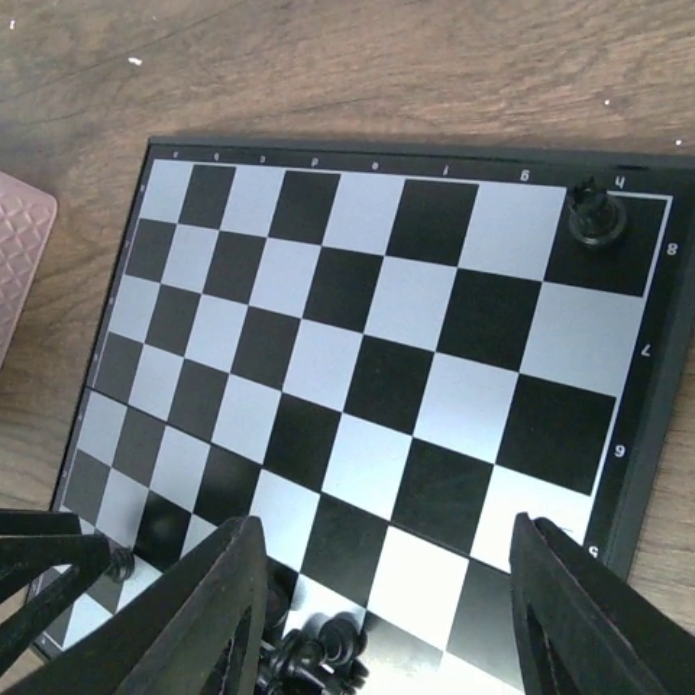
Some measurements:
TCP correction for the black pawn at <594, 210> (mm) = right: 61, up: 38
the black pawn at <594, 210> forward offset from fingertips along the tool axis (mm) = 96
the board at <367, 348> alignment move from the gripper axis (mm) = left: 8, down: 22
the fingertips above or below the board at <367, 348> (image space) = below
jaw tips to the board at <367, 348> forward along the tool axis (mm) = 127
